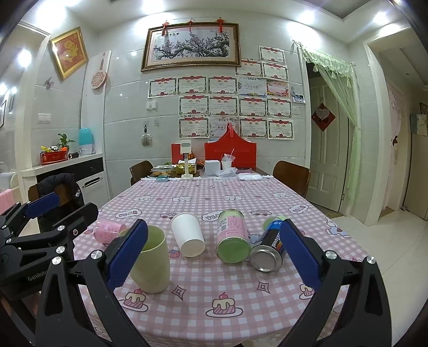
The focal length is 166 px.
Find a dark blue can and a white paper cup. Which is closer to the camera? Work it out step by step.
Dark blue can: at (271, 252), depth ≈ 24.5 cm
White paper cup: at (187, 235), depth ≈ 31.3 cm
Compare the depths: 24.5 < 31.3
Closer to the camera: dark blue can
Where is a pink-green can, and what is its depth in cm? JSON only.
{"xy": [232, 236], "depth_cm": 28.5}
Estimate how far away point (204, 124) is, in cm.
141.4
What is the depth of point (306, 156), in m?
1.499
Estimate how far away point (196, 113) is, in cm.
139.2
